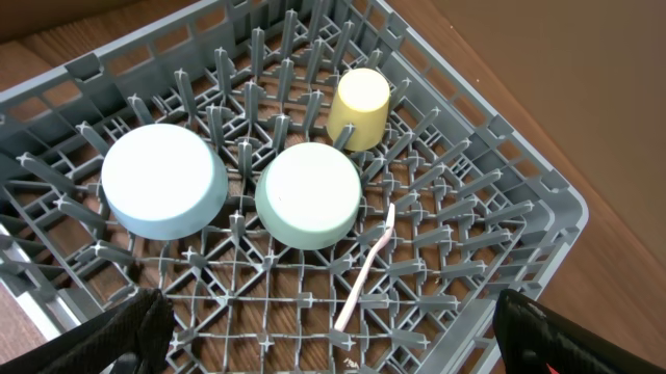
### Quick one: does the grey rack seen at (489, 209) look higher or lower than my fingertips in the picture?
higher

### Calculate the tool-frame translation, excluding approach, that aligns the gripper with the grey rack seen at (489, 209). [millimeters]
right by 218 mm; down by 164 mm

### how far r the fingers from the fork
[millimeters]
about 293 mm

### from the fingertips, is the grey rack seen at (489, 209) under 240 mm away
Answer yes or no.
no

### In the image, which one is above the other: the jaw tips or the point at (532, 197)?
the point at (532, 197)

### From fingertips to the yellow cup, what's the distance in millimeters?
about 304 mm

